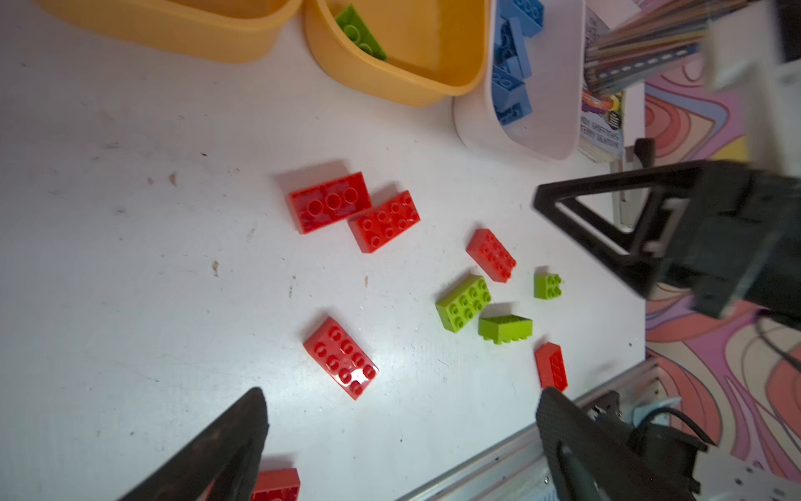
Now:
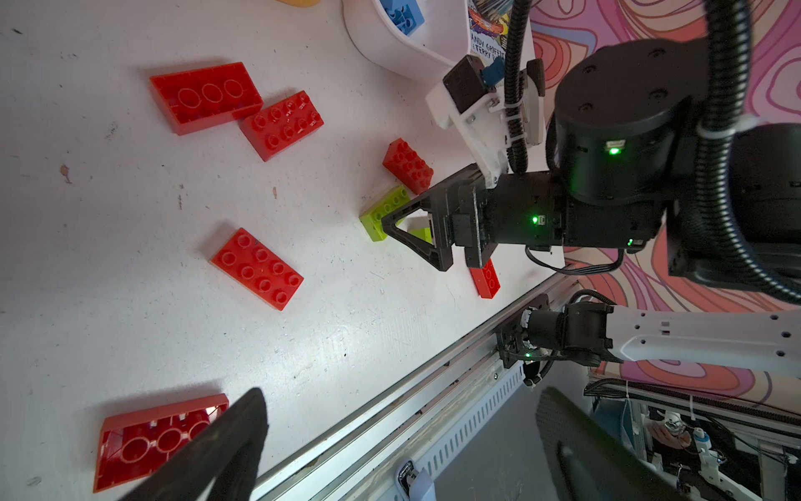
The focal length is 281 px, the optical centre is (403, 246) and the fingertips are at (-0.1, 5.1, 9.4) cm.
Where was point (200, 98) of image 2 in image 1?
[323, 207]
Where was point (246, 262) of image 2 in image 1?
[330, 349]
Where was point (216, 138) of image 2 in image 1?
[328, 235]
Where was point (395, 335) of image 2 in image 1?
[450, 424]
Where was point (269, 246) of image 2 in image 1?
[352, 332]
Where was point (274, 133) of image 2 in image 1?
[376, 232]
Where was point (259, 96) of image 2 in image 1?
[370, 200]
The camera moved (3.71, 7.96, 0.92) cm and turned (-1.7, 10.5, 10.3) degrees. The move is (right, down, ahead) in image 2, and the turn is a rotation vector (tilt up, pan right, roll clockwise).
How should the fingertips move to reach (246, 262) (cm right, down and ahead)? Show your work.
Same point in image 1: (330, 349)
Lens distortion: small
With the camera's turn undone = (330, 349) rotated by (1.7, -10.5, -10.3) degrees = (294, 362)
Parallax in y = 362 − 262 = 100 px
Pixels from centre = 362 − 246 = 116 px
Depth = (focal length × move down − pixels from centre × move ahead) / parallax = (281 × 7.96 − 116 × 0.92) / 100 = (2236.76 − 106.72) / 100 = 2130.04 / 100 = 21.3 cm
Right of the camera = (x − centre x) × depth / focal length = (246 − 403) × 21.3 / 281 = -11.9 cm
Down from the camera = (y − centre y) × depth / focal length = (262 − 246) × 21.3 / 281 = 1.2 cm
Offset = (right, down, depth) − fingertips = (-11.9, 1.2, 21.3) − (-0.1, 5.1, 9.4) = (-11.8, -3.9, 11.9) cm
Between the fingers? no
